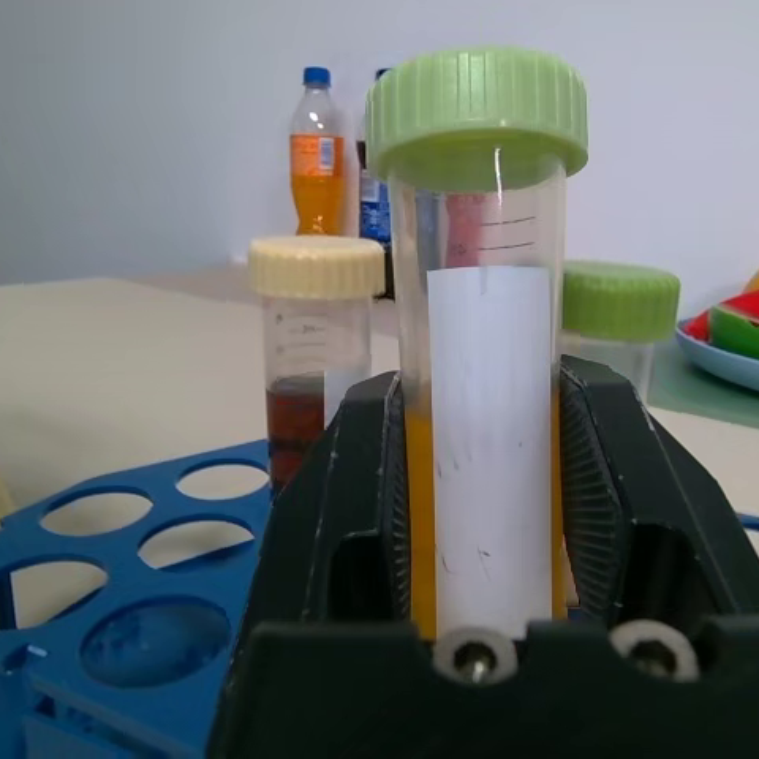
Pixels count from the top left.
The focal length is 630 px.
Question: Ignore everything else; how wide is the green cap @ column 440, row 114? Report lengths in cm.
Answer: It's about 1.7 cm across.

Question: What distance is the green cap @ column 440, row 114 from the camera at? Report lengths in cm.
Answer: Looks like 7.8 cm.

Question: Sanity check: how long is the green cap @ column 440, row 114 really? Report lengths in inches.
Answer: I'd put the green cap @ column 440, row 114 at 1.2 in.

